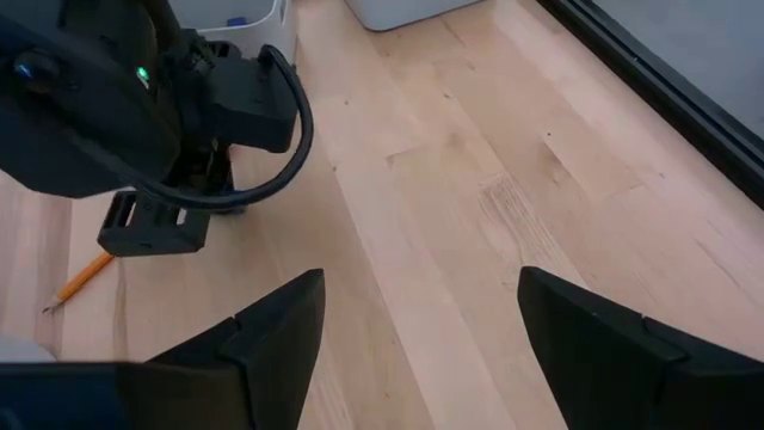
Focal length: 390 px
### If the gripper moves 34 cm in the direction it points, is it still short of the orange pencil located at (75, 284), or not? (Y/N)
N

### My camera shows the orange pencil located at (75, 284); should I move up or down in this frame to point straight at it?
down

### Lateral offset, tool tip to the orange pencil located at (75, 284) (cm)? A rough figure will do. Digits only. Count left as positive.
+25

